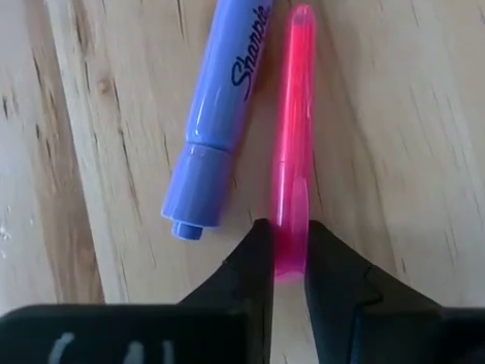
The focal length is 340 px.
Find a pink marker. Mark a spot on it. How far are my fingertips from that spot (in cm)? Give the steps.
Where the fingertips would meet: at (293, 240), depth: about 11.0 cm
Pink marker: at (291, 147), depth: about 9.7 cm
Ahead = object depth - fingertip depth = 9.7 - 11.0 = -1.3 cm
Right of the fingertips: about -0.2 cm
Down from the fingertips: about -2.9 cm
Distance = sqrt(ahead^2 + right^2 + down^2) = sqrt((-1.3)^2 + (-0.2)^2 + (-2.9)^2) = 3.2 cm
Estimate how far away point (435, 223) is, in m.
0.10
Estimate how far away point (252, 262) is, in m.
0.07
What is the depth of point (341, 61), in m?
0.10
